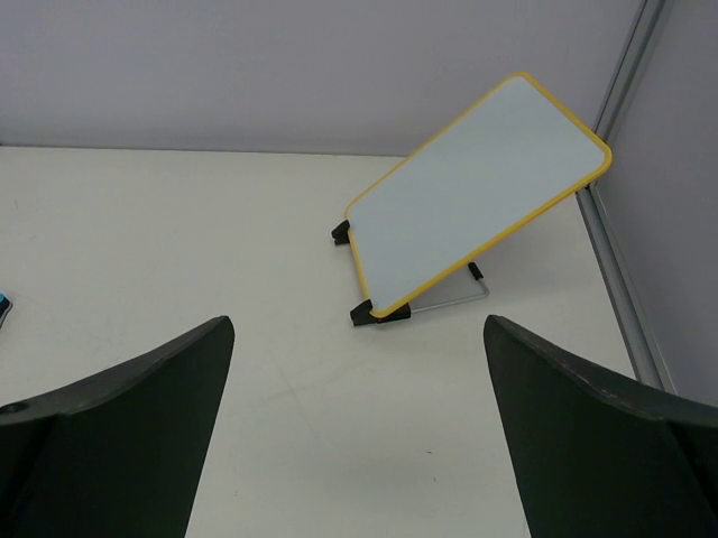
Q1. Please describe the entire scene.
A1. A white surface is bounded by grey panels at the back and on the right, with a metallic strip along the right-hand edge. A yellow-edged board with black supports and a thin metal leg leans on the surface, and a small dark and blue object is partly visible at the left edge. Two dark gripper fingers extend into the foreground from the lower corners.

Q2. Am I to the right of the whiteboard @ (477, 191), meaning I should slide left?
A2. No

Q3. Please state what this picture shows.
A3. A small white board with a yellow border rests at an angle on a stand on a white table, seen between two dark gripper fingers.

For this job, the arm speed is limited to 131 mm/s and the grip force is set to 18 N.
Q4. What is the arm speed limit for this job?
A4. 131 mm/s

Q5. What is the remaining forward travel for the fingers to reach the whiteboard @ (477, 191)? Answer in a sentence.
A5. Moving straight along its axis, the tool tip reaches the level of the whiteboard @ (477, 191) after 29.6 cm.

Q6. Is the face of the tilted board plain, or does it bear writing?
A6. Plain, with no writing

